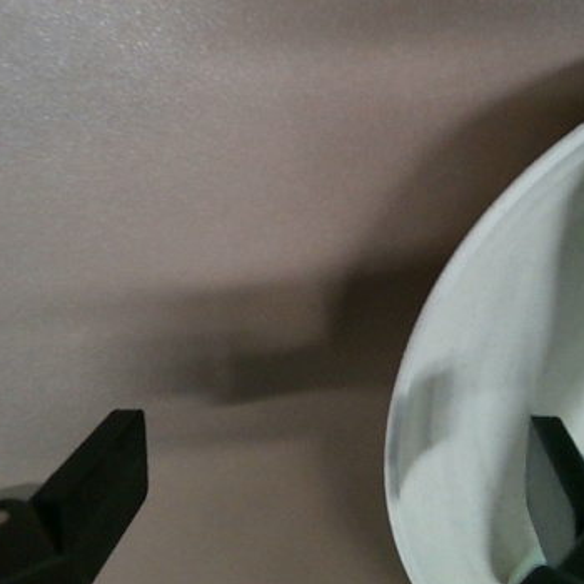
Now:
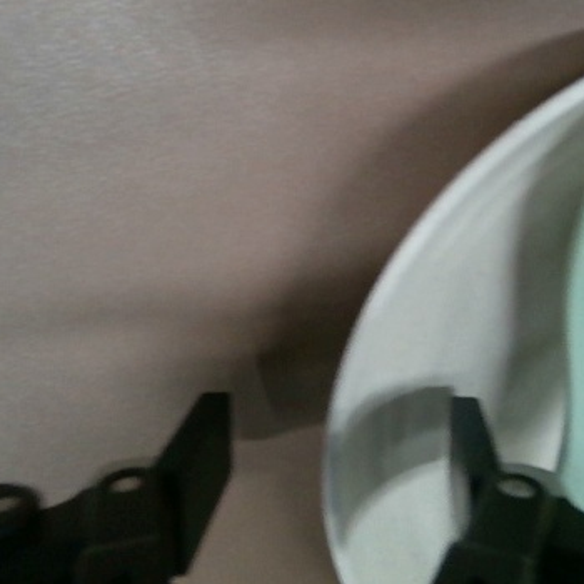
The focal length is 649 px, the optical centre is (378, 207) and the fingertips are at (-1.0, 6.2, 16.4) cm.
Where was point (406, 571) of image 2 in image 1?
[443, 517]
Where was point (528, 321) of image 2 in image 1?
[566, 306]
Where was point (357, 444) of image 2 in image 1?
[412, 408]
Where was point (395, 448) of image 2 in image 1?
[441, 418]
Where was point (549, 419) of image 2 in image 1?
[583, 396]
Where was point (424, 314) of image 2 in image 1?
[476, 295]
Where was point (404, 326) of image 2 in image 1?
[457, 305]
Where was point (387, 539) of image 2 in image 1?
[431, 490]
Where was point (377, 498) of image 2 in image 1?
[425, 454]
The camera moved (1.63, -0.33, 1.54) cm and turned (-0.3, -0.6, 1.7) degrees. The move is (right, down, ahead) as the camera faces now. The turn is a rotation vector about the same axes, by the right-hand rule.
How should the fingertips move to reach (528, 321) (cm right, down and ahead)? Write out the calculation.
Same point in image 1: (566, 306)
Lens distortion: small
Without the rotation = (566, 306) rotated by (0.3, 0.6, -1.7) degrees = (576, 297)
Shift in x = 576 - 528 = 48 px
Pixels from centre = 576 - 378 = 198 px
Depth = (focal length × move right - pixels from centre × move ahead) / shift = (649 × 1.63 - 198 × 1.54) / 48 = (1057.87 - 304.92) / 48 = 752.95 / 48 = 15.7 cm
Right of the camera = (x - centre x) × depth / focal length = (528 - 378) × 15.7 / 649 = 3.6 cm
Down from the camera = (y - centre y) × depth / focal length = (321 - 207) × 15.7 / 649 = 2.8 cm
From the fingertips = (right, down, depth) - fingertips = (3.6, 2.8, 15.7) - (-1.0, 6.2, 16.4) = (4.6, -3.4, -0.7) cm
Between the fingers? no
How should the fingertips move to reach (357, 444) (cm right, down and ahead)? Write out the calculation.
Same point in image 1: (412, 408)
Lens distortion: small
Without the rotation = (412, 408) rotated by (0.3, 0.6, -1.7) degrees = (425, 403)
Shift in x = 425 - 357 = 68 px
Pixels from centre = 425 - 378 = 47 px
Depth = (focal length × move right - pixels from centre × move ahead) / shift = (649 × 1.63 - 47 × 1.54) / 68 = (1057.87 - 72.38) / 68 = 985.49 / 68 = 14.5 cm
Right of the camera = (x - centre x) × depth / focal length = (357 - 378) × 14.5 / 649 = -0.5 cm
Down from the camera = (y - centre y) × depth / focal length = (444 - 207) × 14.5 / 649 = 5.3 cm
From the fingertips = (right, down, depth) - fingertips = (-0.5, 5.3, 14.5) - (-1.0, 6.2, 16.4) = (0.5, -0.9, -1.9) cm
Between the fingers? maybe
